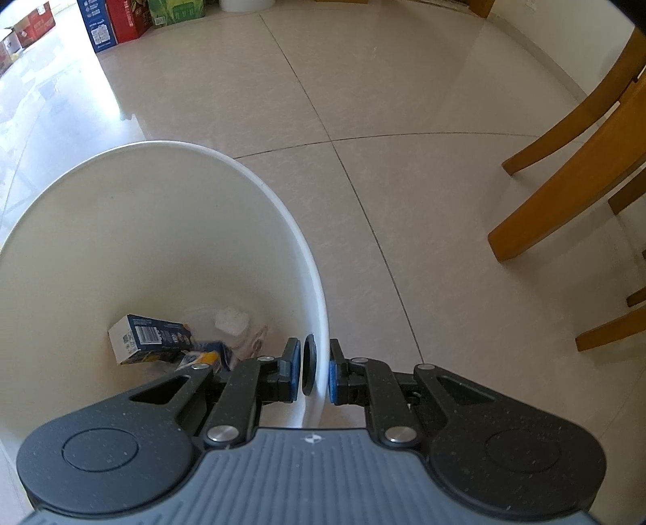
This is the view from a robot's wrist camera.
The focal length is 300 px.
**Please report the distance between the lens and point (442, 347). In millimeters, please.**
The distance between the lens and point (442, 347) is 396 mm.

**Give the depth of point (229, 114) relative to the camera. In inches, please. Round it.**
Point (229, 114) sits 20 in from the camera.

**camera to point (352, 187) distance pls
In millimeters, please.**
Point (352, 187) has a depth from the camera of 474 mm.

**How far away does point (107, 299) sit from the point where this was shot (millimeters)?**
From the lens, point (107, 299) is about 191 mm away.

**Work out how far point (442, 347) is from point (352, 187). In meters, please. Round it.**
The 3D distance between point (442, 347) and point (352, 187) comes to 0.29 m.

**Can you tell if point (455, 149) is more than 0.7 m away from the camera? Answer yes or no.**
No

